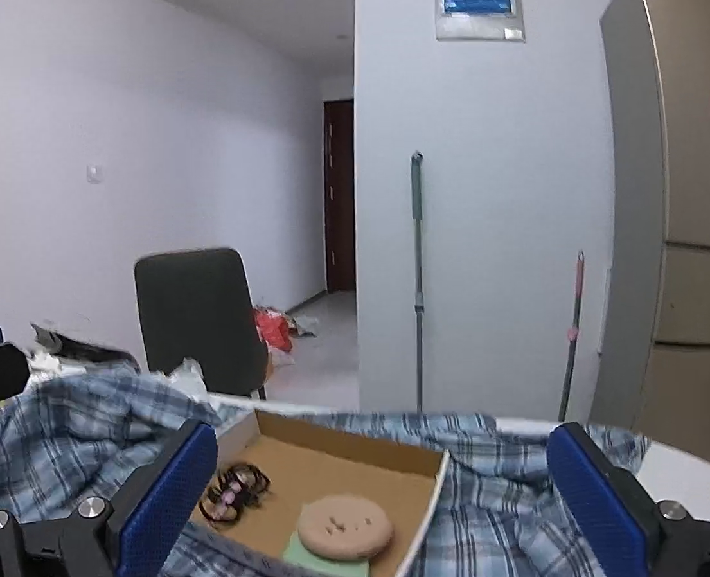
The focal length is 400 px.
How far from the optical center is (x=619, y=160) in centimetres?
106.2

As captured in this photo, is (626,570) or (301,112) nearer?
(626,570)

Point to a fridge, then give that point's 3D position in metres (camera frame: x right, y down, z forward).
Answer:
[709, 215], at (0.846, -0.194, 0.654)

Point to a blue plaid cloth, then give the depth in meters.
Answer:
(509, 556), 0.259 meters

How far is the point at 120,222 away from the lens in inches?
70.39

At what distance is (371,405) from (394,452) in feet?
4.127

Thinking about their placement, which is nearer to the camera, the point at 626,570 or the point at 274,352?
the point at 626,570

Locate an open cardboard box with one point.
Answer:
[424, 514]

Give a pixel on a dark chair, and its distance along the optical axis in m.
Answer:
[201, 318], 1.138 m

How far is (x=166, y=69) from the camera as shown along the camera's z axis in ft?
6.258

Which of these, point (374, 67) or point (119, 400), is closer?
point (119, 400)

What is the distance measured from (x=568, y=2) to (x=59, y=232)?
2.315 m

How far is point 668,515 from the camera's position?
0.171 feet

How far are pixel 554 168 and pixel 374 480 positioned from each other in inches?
48.50

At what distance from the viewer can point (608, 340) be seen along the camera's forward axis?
3.846ft

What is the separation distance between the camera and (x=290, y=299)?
3.696 meters

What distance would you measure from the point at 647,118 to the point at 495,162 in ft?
1.906

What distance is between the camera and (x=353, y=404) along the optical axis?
2.065 metres

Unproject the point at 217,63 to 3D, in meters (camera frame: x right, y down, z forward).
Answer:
(-0.988, -1.597, 2.349)

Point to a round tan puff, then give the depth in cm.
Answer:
(344,525), 29.1 cm

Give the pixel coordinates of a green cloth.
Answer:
(325, 567)

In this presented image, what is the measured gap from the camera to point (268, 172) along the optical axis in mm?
3186

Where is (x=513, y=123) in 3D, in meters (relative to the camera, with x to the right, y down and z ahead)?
(0.546, -0.587, 1.222)
